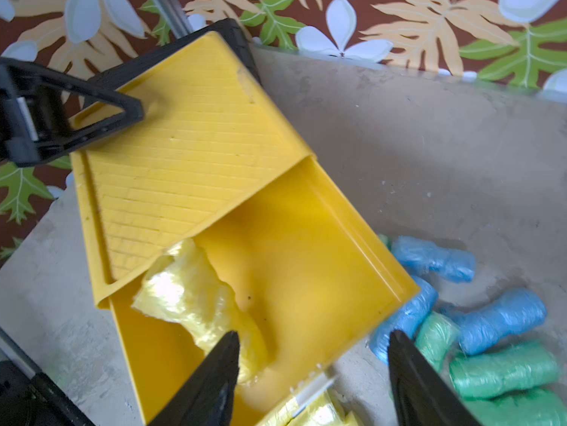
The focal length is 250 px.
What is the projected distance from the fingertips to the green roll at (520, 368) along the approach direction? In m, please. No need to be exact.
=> 0.11 meters
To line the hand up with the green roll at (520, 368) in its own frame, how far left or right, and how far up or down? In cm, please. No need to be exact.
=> 22 centimeters right, then 18 centimeters down
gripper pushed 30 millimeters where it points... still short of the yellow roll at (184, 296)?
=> yes
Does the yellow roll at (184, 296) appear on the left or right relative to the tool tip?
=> left
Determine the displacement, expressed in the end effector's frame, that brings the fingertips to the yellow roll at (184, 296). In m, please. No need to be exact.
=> 0.08 meters left, then 0.03 meters down, then 0.05 meters forward
